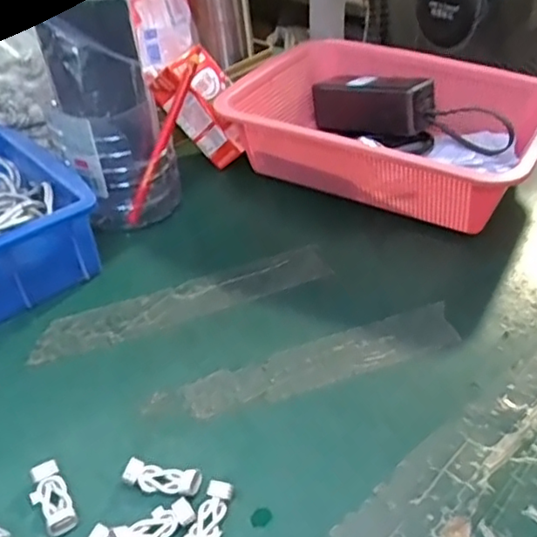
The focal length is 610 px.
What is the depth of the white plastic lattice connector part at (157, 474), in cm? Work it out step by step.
Opposite edges: (123, 472), (200, 486)
Actual span ≈ 4.5 cm
Span in pixels = √((200 − 123)² + (486 − 472)²) = 78 px
Depth = focal length × actual span / span in pixels = 610 × 4.5 / 78 = 35.2 cm
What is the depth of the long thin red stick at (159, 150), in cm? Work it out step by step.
Opposite edges: (196, 55), (130, 224)
Actual span ≈ 16.1 cm
Span in pixels = √((196 − 130)² + (224 − 55)²) = 181 px
Depth = focal length × actual span / span in pixels = 610 × 16.1 / 181 = 54.3 cm
